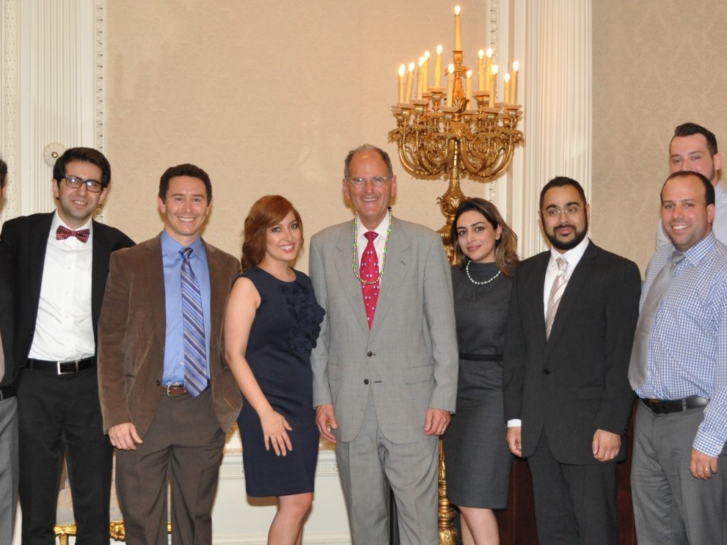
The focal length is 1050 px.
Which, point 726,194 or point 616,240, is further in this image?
point 616,240

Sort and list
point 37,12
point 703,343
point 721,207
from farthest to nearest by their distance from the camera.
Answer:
point 37,12 > point 721,207 > point 703,343

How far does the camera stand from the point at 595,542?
3579mm

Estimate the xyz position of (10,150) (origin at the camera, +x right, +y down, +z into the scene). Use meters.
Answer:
(-1.64, -0.57, 5.02)

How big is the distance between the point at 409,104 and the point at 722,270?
1787 mm

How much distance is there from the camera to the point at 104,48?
5132 millimetres

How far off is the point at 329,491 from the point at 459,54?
221 cm

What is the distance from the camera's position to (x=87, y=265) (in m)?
3.95

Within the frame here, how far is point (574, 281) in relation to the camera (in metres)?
3.61

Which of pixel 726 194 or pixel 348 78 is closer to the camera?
pixel 726 194

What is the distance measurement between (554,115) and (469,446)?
212cm

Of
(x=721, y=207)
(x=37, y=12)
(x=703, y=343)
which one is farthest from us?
(x=37, y=12)

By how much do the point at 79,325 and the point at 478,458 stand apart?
60.3 inches

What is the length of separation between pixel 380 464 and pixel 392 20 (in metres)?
2.49

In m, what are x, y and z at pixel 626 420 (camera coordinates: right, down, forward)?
(0.90, 0.51, 3.57)

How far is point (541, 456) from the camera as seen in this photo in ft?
12.1

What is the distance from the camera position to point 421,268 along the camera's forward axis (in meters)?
3.82

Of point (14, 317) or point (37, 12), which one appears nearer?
point (14, 317)

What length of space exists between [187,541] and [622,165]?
124 inches

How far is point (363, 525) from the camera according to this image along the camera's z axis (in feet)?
12.6

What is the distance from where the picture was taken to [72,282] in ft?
12.8

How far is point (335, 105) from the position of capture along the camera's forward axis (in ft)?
17.4

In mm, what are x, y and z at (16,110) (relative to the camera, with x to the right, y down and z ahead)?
(-1612, -756, 5022)
